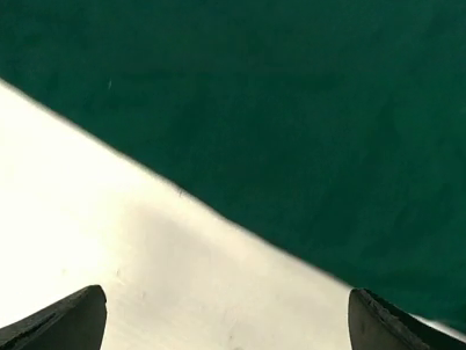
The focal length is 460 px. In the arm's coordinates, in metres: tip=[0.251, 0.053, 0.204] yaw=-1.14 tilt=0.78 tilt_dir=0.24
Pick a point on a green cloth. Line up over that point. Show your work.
Green cloth: at (393, 117)
Going straight down, the gripper lands at: (192, 235)
Error right in the picture ≈ 0.139 m
Error up in the picture ≈ 0.085 m
Picture right, in the arm's axes = (cos(yaw), sin(yaw)) = (cos(-1.14), sin(-1.14)) = (0.418, -0.909)
Picture up, in the arm's axes = (-sin(yaw), cos(yaw)) = (0.909, 0.418)
Move = error right × picture right + error up × picture up = 0.139 × (0.418, -0.909) + 0.085 × (0.909, 0.418) = (0.135, -0.091) m
Goal = tip + move = (0.251, 0.053) + (0.135, -0.091) = (0.386, -0.038) m
Length of the move = √(0.135² + (-0.091)²) = 0.163 m
Lined up already (within 0.02 m)? 0.163 ≥ 0.02, so no
